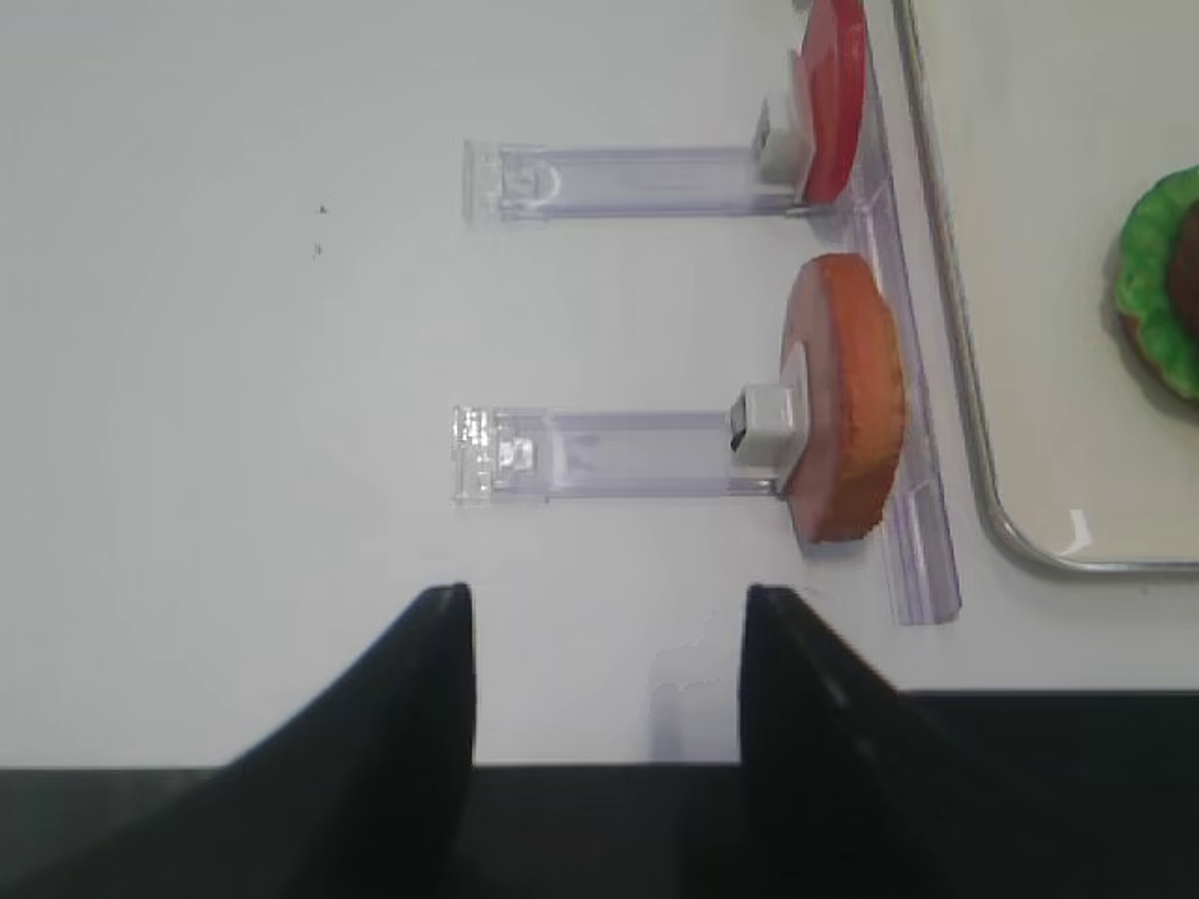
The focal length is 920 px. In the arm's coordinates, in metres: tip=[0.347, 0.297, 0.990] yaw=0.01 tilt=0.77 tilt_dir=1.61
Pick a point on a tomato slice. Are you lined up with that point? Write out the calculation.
Tomato slice: at (830, 66)
Spot straight below the gripper: (616, 729)
Gap right in the picture ≈ 0.084 m
Gap up in the picture ≈ 0.231 m
Picture right, in the arm's axes = (cos(yaw), sin(yaw)) = (cos(0.01), sin(0.01)) = (1.000, 0.010)
Picture up, in the arm's axes = (-sin(yaw), cos(yaw)) = (-0.010, 1.000)
Move = gap right × picture right + gap up × picture up = 0.084 × (1.000, 0.010) + 0.231 × (-0.010, 1.000) = (0.082, 0.232) m
Goal = tip + move = (0.347, 0.297) + (0.082, 0.232) = (0.429, 0.529) m
Length of the move = √(0.082² + 0.232²) = 0.246 m
Lined up (within 0.02 m)? 0.246 ≥ 0.02, so no
